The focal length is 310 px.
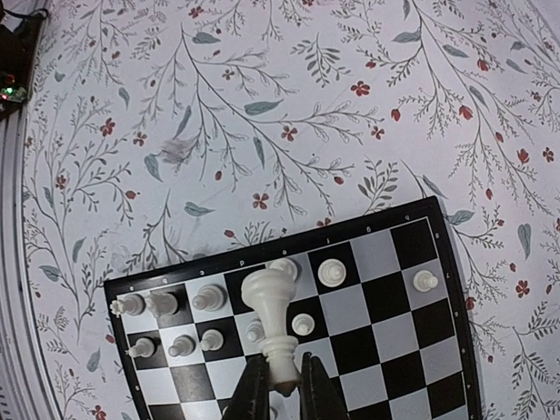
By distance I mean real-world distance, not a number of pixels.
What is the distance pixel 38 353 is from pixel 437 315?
0.381 metres

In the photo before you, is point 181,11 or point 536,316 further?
point 181,11

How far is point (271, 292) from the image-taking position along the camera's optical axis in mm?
97

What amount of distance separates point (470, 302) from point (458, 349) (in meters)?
0.043

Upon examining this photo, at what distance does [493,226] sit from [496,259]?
0.029m

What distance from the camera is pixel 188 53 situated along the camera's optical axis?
28.2 centimetres

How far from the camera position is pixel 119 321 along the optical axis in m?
0.220

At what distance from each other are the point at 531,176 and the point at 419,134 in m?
0.127

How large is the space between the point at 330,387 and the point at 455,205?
8.47 inches

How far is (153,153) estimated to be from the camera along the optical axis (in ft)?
0.861

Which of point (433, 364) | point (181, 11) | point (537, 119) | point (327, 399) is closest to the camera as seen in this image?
point (327, 399)

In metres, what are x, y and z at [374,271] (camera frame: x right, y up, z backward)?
(0.067, -0.044, -0.213)

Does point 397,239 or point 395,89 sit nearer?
point 397,239

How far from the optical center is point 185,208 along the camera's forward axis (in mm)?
250

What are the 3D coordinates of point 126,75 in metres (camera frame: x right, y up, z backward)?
(-0.165, 0.144, -0.284)

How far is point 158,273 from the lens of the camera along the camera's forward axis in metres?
0.225

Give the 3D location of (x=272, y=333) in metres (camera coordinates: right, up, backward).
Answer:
(-0.002, -0.039, -0.093)

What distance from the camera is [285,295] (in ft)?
0.323

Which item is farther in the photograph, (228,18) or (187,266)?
(228,18)

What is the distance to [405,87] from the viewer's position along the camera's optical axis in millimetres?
256

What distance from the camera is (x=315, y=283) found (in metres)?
0.214

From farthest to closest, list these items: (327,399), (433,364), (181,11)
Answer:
(181,11)
(433,364)
(327,399)

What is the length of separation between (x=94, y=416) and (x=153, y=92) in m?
0.330
